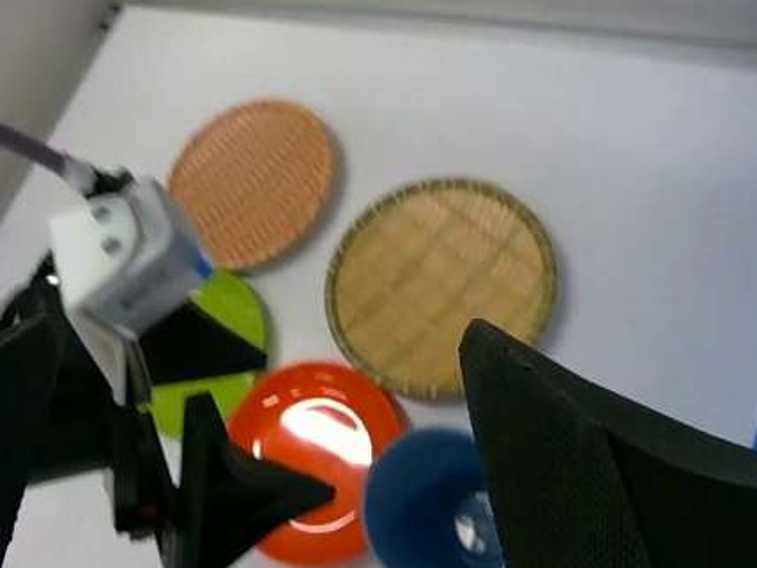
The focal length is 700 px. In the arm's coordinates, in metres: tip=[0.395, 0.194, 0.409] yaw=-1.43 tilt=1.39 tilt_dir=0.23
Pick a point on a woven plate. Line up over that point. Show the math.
Woven plate: at (441, 262)
Going straight down, the gripper lands at: (531, 529)
Offset right in the image ≈ -0.036 m
Offset up in the image ≈ 0.195 m
Image right, in the arm's axes = (cos(yaw), sin(yaw)) = (cos(-1.43), sin(-1.43)) = (0.140, -0.990)
Image up, in the arm's axes = (-sin(yaw), cos(yaw)) = (0.990, 0.140)
Move = offset right × image right + offset up × image up = -0.036 × (0.140, -0.990) + 0.195 × (0.990, 0.140) = (0.188, 0.063) m
New position = tip + move = (0.395, 0.194) + (0.188, 0.063) = (0.583, 0.257) m
Distance to move = √(0.188² + 0.063²) = 0.198 m
Lined up to begin with (within 0.02 m)? 0.198 ≥ 0.02, so no
